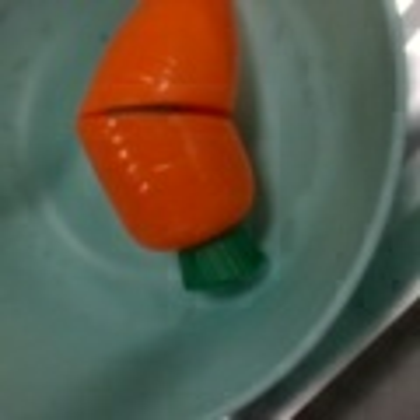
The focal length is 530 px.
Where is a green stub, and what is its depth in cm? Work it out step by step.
Pixel: (222, 264)
Endpoints: (188, 282), (261, 250)
Size in the image = sqrt((261 - 188)**2 + (282 - 250)**2) = 80 px
Real size ~ 1.9 cm
Distance = focal length * real size / size in the image = 530 * 1.9 / 80 = 12.6 cm
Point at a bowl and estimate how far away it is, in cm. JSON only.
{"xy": [71, 334], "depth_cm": 13.8}
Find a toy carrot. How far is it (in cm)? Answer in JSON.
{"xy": [166, 141], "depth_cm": 11.2}
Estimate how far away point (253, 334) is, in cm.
11.3
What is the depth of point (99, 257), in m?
0.151
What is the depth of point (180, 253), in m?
0.126
